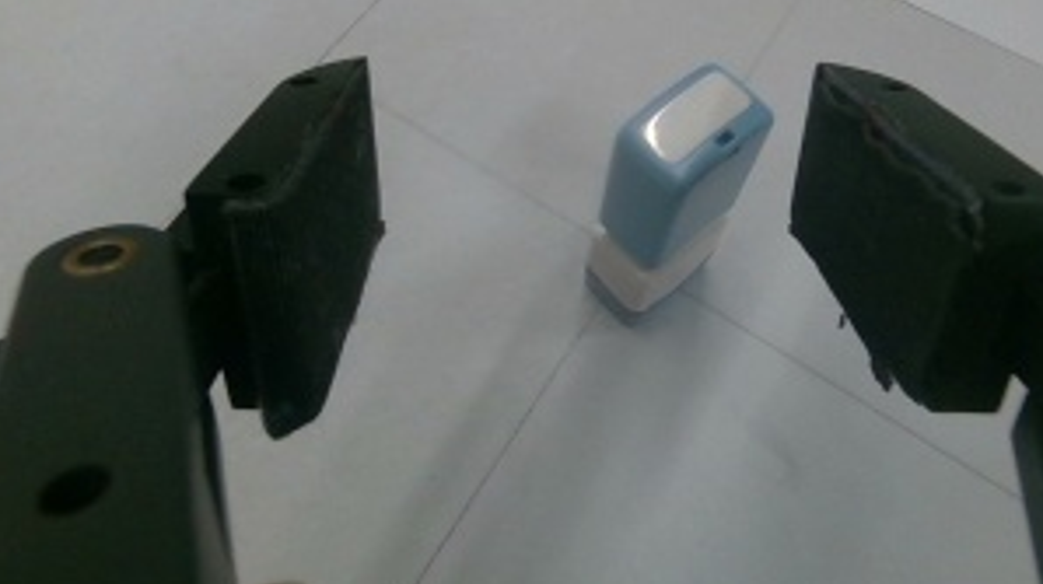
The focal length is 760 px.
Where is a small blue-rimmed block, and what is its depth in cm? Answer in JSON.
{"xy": [691, 145], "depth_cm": 11.2}
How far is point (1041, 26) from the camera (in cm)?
19.6
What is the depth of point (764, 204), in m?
0.176
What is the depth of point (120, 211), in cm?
17.2
